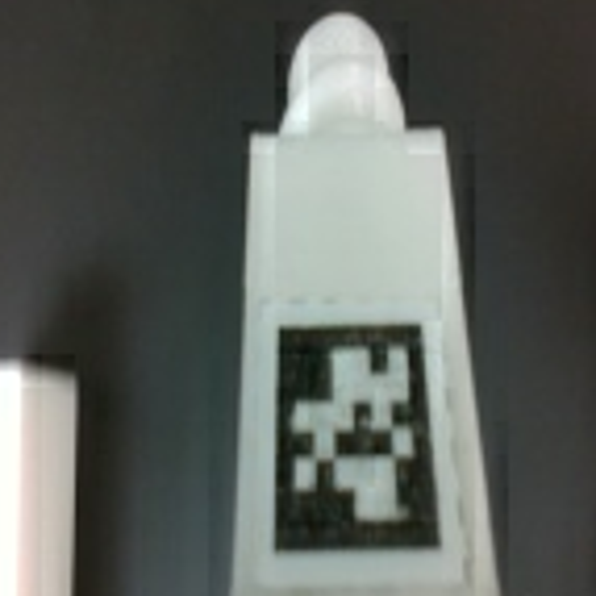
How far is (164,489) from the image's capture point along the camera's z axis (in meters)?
0.194

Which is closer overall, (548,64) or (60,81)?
(548,64)

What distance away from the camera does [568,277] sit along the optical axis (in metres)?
0.181

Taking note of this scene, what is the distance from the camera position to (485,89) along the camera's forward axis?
0.618ft

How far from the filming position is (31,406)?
7.08 inches

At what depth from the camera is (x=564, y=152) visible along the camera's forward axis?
184mm

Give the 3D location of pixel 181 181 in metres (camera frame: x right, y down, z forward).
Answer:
(-0.035, -0.020, 0.201)

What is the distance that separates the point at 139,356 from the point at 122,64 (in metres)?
0.051

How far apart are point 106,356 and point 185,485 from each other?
0.033 metres

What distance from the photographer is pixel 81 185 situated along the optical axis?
0.674 feet

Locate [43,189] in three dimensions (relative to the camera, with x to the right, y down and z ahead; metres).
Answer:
(-0.078, -0.019, 0.207)

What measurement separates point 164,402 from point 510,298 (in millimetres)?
101

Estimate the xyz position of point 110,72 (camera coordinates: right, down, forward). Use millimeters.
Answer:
(-58, -39, 207)

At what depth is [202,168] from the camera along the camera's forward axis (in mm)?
200

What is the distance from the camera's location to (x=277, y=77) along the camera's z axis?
19.9 centimetres

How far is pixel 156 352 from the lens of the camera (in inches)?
7.78

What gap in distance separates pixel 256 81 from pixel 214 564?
0.082 metres

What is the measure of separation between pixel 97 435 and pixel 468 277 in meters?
0.112

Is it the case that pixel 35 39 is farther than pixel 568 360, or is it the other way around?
pixel 35 39

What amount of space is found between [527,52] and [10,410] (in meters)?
0.152
